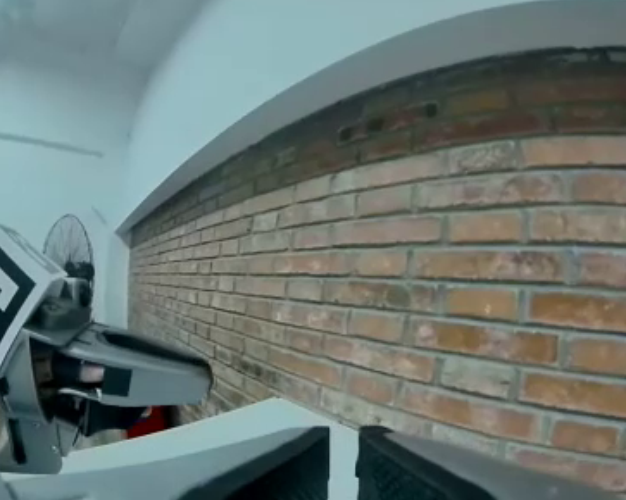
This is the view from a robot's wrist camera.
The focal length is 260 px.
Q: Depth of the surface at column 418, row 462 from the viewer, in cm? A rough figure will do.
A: Depth: 6 cm.
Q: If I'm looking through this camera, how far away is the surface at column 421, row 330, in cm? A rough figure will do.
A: The camera is 39 cm from the surface at column 421, row 330.
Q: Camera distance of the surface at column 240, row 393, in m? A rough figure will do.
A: It's roughly 0.72 m from the lens.
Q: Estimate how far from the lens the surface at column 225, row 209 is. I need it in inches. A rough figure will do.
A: I'd say 36 in.
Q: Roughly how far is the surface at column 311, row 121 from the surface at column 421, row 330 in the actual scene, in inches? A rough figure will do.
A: I'd say 23 in.
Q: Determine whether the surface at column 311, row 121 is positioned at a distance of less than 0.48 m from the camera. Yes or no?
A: No.
